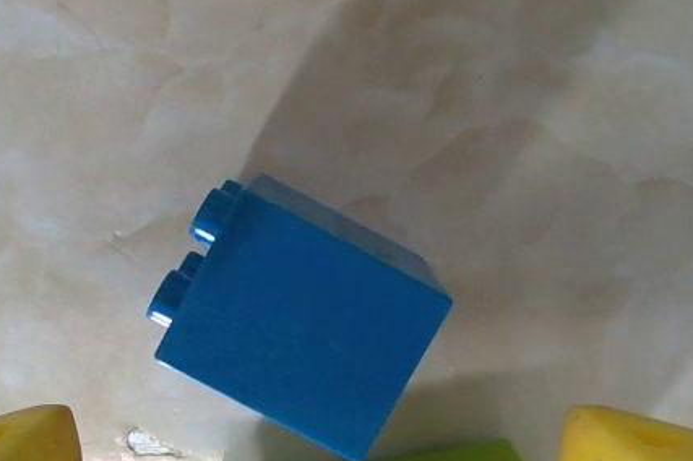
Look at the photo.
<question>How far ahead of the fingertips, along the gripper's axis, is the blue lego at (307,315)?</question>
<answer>1.4 cm.</answer>
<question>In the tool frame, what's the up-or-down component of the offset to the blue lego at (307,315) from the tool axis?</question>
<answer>Up by 1.1 cm.</answer>
